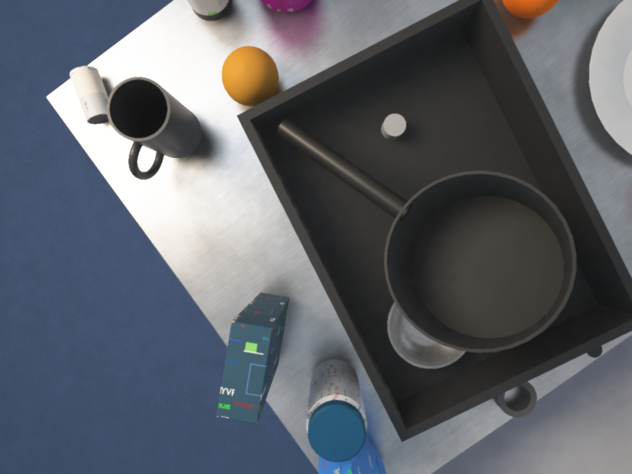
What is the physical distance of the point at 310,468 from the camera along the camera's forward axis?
148.4cm

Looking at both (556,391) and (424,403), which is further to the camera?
(556,391)

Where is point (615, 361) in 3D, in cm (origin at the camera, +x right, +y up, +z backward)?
(45.1, -18.8, -66.3)

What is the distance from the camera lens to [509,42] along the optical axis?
469 millimetres

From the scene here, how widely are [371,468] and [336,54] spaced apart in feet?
1.59

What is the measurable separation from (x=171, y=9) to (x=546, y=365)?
1.999 feet

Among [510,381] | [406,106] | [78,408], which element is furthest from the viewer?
[78,408]

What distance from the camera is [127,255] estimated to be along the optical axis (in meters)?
1.48

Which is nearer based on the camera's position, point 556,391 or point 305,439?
point 305,439

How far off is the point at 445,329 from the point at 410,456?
194 mm

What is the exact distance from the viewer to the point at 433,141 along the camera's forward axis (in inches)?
21.43

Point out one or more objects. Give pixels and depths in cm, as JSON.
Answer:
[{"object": "box", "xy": [252, 357], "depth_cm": 38.7}, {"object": "jar", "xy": [336, 411], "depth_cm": 41.6}, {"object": "ball", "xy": [250, 76], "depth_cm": 48.7}, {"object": "mug", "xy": [145, 117], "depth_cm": 52.9}]

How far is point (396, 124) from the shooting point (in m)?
0.52

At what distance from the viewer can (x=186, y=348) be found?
4.871 ft

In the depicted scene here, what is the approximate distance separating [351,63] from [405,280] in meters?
0.24

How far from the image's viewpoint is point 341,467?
42.0 centimetres

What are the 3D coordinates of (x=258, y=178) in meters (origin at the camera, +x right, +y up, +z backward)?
(-0.072, 0.074, -0.554)

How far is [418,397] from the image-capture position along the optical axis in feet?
1.76
